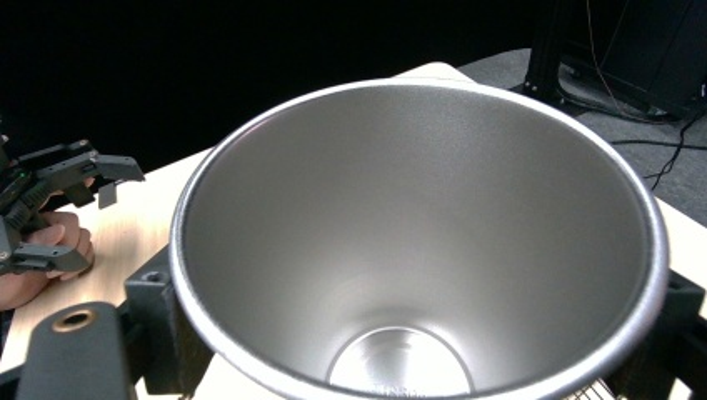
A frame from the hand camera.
**Question:** Relative to the camera, is point <265, 270> farther off than the cup at <416, 250>? (Y/N)
**Answer:** N

**Question:** What is the distance between the camera and point <332, 42>?
**Answer:** ~1.115 meters

**Question:** Give me the direct distance from the cup at <416, 250> to point <352, 287>.
**Answer:** ~0.023 meters

**Question:** the camera and point <147, 90> more than 0.49 meters apart? (Y/N)
**Answer:** Y

**Question:** Quick one: depth of point <587, 322>?
**Answer:** ~0.066 meters

**Question:** Relative to the camera, is point <30, 289> farther off than point <477, 329>? (Y/N)
**Answer:** Y

